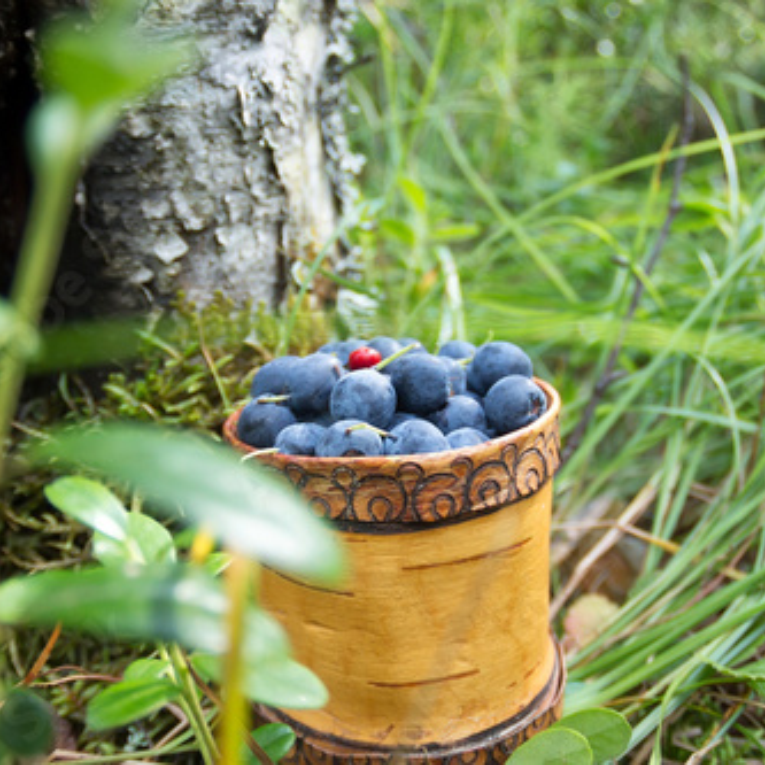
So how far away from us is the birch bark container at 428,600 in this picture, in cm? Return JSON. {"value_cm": 22}
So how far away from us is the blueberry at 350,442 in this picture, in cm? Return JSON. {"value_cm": 21}
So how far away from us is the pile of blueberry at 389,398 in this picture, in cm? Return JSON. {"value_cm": 22}
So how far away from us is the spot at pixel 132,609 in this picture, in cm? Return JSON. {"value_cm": 13}
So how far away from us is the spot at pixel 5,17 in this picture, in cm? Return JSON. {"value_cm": 28}
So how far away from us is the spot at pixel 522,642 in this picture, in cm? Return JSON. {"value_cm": 24}
